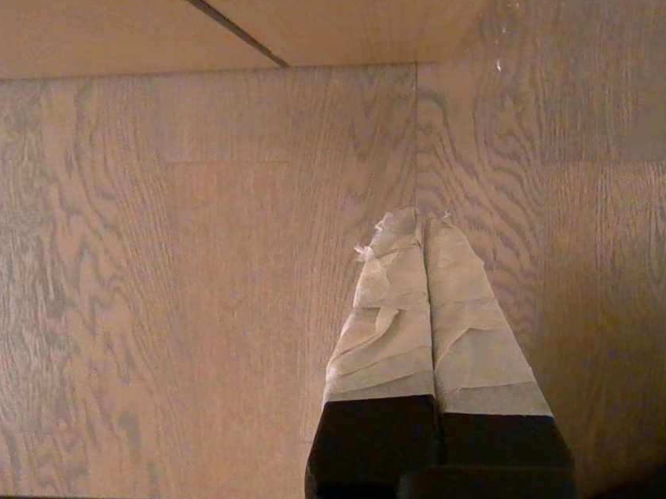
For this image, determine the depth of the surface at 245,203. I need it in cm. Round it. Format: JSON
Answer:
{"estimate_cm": 55}
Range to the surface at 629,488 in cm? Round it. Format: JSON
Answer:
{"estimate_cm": 57}
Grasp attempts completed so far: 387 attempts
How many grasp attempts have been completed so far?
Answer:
387 attempts
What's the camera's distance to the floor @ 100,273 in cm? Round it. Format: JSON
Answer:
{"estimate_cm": 59}
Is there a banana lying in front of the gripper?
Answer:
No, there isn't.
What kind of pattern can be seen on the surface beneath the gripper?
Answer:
It has a wavy, streaky wood grain with straight seams between the planks.
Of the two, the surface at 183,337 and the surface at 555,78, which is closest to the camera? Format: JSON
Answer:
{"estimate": "surface at 555,78"}
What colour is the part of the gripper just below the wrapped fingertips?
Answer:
Black
